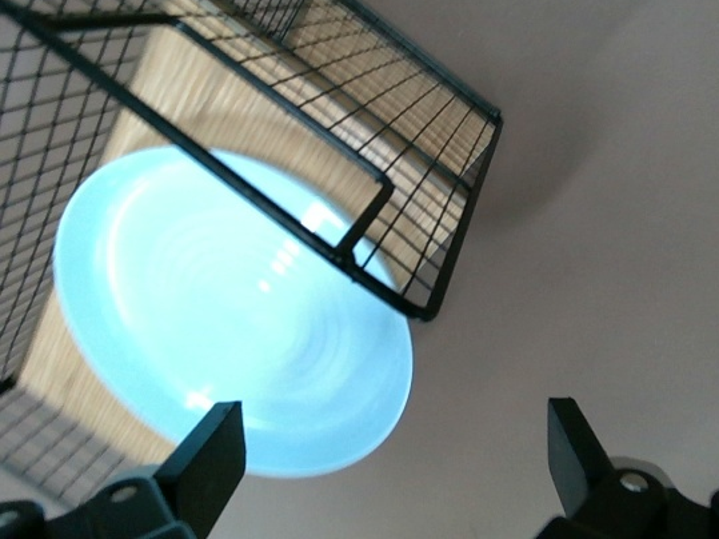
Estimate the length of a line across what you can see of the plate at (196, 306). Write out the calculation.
Physical size ≈ 18.2 cm
Opposite edges: (64, 213), (376, 446)
Size in the image = √((376 − 64)² + (446 − 213)²) = 389 px
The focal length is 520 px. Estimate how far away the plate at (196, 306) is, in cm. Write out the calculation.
Depth = focal length × physical size / size in the image = 520 × 18.2 / 389 = 24.3 cm
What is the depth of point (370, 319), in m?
0.24
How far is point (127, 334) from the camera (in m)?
0.27
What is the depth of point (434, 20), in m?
0.34
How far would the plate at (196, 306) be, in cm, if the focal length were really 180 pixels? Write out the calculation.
Depth = focal length × physical size / size in the image = 180 × 18.2 / 389 = 8.4 cm
